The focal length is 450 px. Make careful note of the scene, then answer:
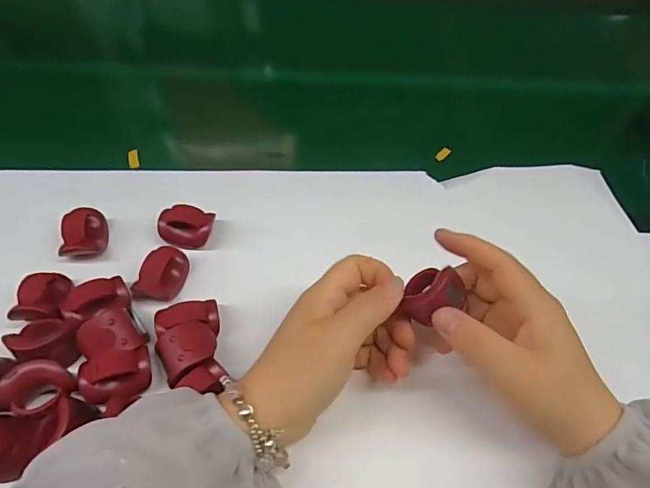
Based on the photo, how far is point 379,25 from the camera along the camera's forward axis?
4.407 feet

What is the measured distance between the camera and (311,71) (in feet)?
4.792

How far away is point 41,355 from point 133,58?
1.334 m

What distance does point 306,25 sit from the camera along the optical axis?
4.447 feet

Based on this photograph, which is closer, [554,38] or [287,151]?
[554,38]

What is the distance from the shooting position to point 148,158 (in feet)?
5.084

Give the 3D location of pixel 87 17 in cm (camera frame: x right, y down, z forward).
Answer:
(-68.0, -65.2, 132.9)

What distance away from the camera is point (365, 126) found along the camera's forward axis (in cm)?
154.5

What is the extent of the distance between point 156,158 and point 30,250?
1198 mm

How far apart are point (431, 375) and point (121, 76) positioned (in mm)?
1455

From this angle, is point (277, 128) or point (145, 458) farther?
point (277, 128)

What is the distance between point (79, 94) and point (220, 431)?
1.537 meters

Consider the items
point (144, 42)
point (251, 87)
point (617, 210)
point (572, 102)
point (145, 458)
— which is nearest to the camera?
point (145, 458)

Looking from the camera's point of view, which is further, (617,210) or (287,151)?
(287,151)

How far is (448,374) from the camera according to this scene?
0.979 ft

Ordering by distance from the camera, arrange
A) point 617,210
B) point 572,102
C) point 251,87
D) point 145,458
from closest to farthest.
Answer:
point 145,458
point 617,210
point 572,102
point 251,87

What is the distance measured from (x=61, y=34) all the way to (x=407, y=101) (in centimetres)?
105.3

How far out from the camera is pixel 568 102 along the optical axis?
108.6 centimetres

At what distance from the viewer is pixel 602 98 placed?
3.257ft

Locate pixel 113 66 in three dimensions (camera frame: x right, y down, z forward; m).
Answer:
(-0.641, -0.543, 1.407)

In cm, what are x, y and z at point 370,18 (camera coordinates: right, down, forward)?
(13.7, -67.0, 133.0)

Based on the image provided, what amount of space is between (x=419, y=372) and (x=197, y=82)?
1398 millimetres

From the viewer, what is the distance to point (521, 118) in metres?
1.219
